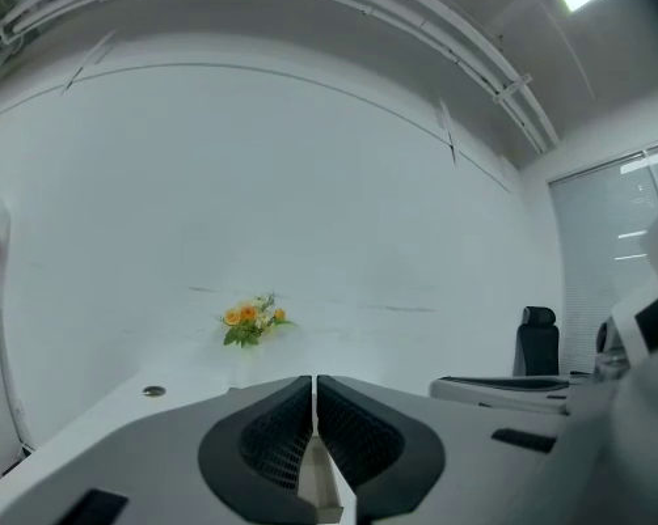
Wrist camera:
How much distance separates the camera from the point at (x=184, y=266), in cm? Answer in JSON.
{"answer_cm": 52.1}

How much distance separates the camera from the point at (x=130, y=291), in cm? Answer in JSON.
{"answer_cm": 44.5}

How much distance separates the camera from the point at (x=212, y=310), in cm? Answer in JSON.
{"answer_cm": 53.4}

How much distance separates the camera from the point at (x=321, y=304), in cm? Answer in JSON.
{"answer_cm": 66.0}

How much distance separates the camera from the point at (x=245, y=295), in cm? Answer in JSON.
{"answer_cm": 57.7}

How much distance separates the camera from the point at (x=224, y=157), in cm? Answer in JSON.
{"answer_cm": 61.7}

